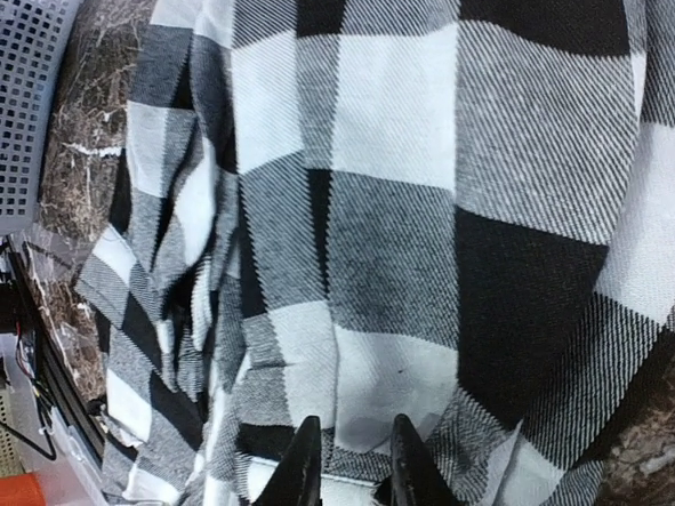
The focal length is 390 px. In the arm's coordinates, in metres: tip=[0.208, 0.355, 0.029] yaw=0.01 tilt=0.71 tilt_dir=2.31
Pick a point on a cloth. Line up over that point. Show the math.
Cloth: at (423, 189)
Going straight down, the gripper lands at: (361, 427)
Gap right in the image: about 0.020 m
Gap up in the image: about 0.061 m
Image right, in the arm's axes = (cos(yaw), sin(yaw)) = (cos(0.01), sin(0.01)) = (1.000, 0.010)
Image up, in the arm's axes = (-sin(yaw), cos(yaw)) = (-0.010, 1.000)
Move = gap right * image right + gap up * image up = 0.020 * (1.000, 0.010) + 0.061 * (-0.010, 1.000) = (0.019, 0.061) m
Target = tip + move = (0.208, 0.355) + (0.019, 0.061) = (0.227, 0.416) m
Distance to move = sqrt(0.019^2 + 0.061^2) = 0.064 m
Already lined up (within 0.02 m)? 0.064 >= 0.02, so no
